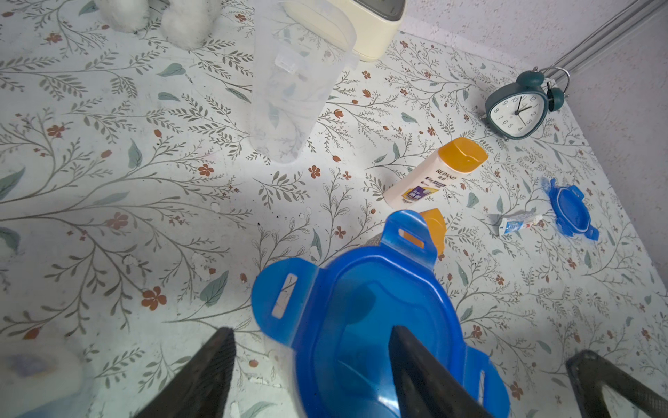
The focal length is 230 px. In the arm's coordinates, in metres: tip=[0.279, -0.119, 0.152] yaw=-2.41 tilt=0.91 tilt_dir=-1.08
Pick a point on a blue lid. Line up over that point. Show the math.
Blue lid: pixel (349, 308)
Going straight down, the gripper lands at: (318, 339)
Gap right in the picture ≈ 0.013 m
Gap up in the picture ≈ 0.011 m
Picture right, in the arm's axes = (cos(yaw), sin(yaw)) = (cos(-2.41), sin(-2.41)) = (-0.744, -0.668)
Picture up, in the arm's axes = (-sin(yaw), cos(yaw)) = (0.668, -0.744)
Move = gap right · picture right + gap up · picture up = 0.013 · (-0.744, -0.668) + 0.011 · (0.668, -0.744) = (-0.002, -0.017) m
Target = tip + move = (0.279, -0.119) + (-0.002, -0.017) = (0.277, -0.136) m
Distance to move = √((-0.002)² + (-0.017)²) = 0.017 m
Lined up before the move (within 0.02 m)? 0.017 < 0.02, so yes
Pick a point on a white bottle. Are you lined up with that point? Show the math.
White bottle: pixel (460, 155)
Going straight down, the gripper lands at: (318, 339)
Gap right in the picture ≈ 0.149 m
Gap up in the picture ≈ 0.135 m
Picture right, in the arm's axes = (cos(yaw), sin(yaw)) = (cos(-2.41), sin(-2.41)) = (-0.744, -0.668)
Picture up, in the arm's axes = (-sin(yaw), cos(yaw)) = (0.668, -0.744)
Move = gap right · picture right + gap up · picture up = 0.149 · (-0.744, -0.668) + 0.135 · (0.668, -0.744) = (-0.021, -0.200) m
Target = tip + move = (0.279, -0.119) + (-0.021, -0.200) = (0.258, -0.319) m
Distance to move = √((-0.021)² + (-0.200)²) = 0.201 m
Lined up (within 0.02 m)? 0.201 ≥ 0.02, so no
